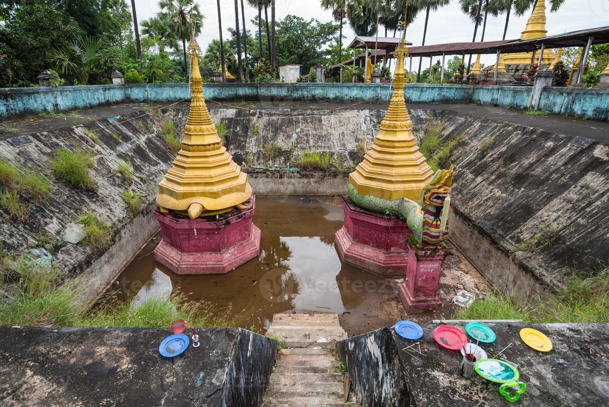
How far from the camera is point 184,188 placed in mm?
7508

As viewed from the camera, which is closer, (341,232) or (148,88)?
(341,232)

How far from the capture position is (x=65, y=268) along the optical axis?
5.96 meters

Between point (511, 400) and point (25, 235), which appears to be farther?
point (25, 235)

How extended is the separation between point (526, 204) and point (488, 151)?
309cm

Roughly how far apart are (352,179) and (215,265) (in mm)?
4116

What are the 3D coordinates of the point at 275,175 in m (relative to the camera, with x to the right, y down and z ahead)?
(-1.17, -1.14, 12.76)

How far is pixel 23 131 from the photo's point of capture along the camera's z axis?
859cm

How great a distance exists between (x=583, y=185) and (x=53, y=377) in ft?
28.6

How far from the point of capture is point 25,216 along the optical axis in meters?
6.19

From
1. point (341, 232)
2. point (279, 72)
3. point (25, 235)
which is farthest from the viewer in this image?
point (279, 72)

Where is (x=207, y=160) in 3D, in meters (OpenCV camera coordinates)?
(-2.35, -1.04, 7.70)

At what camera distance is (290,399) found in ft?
12.7

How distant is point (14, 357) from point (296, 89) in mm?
16138

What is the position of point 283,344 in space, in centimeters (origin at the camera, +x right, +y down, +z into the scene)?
(-36, 243, 549)

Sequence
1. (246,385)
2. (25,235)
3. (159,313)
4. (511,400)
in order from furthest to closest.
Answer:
(25,235) → (159,313) → (246,385) → (511,400)

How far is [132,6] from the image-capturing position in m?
18.7

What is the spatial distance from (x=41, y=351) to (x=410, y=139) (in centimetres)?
757

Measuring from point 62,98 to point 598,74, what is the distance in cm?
2041

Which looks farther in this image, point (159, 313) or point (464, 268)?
point (464, 268)

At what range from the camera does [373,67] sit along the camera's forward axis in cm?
2098

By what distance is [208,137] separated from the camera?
7738 mm

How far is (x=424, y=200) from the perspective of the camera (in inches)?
225
